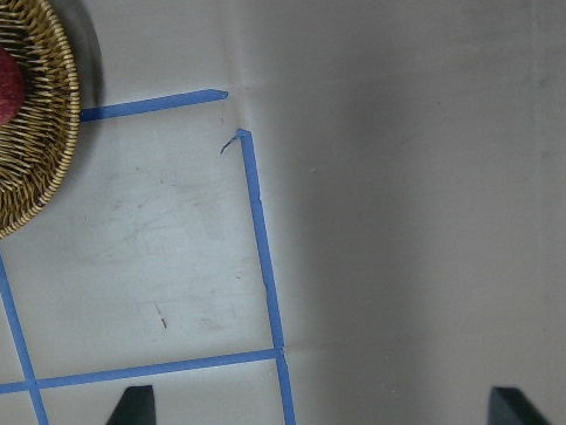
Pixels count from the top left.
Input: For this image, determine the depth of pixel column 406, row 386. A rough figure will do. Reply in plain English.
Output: The distance between the camera and pixel column 406, row 386 comes out to 0.51 meters.
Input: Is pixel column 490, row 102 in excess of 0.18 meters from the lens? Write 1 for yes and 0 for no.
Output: 1
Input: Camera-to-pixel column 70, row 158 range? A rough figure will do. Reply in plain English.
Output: The distance between the lens and pixel column 70, row 158 is 0.46 meters.
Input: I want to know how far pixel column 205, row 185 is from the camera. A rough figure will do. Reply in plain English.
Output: From where the picture was taken, pixel column 205, row 185 is about 0.46 meters away.
